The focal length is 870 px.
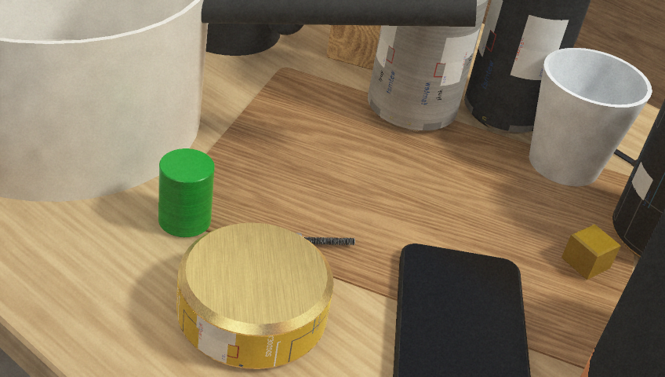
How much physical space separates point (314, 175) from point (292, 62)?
5.84 inches

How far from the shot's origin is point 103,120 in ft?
1.694

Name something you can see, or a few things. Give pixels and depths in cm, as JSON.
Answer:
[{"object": "can", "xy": [253, 295], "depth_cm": 45.8}, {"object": "cup", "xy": [579, 122], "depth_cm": 58.7}, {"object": "block", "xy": [590, 251], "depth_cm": 54.2}, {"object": "bolt", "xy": [330, 240], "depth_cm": 54.0}]

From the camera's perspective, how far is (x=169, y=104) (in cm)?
54.9

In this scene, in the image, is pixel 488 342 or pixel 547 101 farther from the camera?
pixel 547 101

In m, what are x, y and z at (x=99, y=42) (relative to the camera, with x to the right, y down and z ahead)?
(-0.129, -0.081, 0.481)

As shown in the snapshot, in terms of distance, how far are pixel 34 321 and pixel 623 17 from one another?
678mm

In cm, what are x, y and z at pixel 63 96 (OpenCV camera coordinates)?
(-15.3, -5.2, 49.5)

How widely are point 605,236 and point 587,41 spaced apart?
438 millimetres

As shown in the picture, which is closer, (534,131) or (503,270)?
(503,270)

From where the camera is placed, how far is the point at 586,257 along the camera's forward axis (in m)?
0.546

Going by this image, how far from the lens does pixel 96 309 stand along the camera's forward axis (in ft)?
1.580

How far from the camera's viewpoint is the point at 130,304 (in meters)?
0.488

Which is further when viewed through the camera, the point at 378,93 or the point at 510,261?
the point at 378,93

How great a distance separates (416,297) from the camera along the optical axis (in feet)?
1.670

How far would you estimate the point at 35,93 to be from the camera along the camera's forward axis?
490mm

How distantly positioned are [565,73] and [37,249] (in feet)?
1.258

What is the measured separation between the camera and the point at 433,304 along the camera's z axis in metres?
0.507
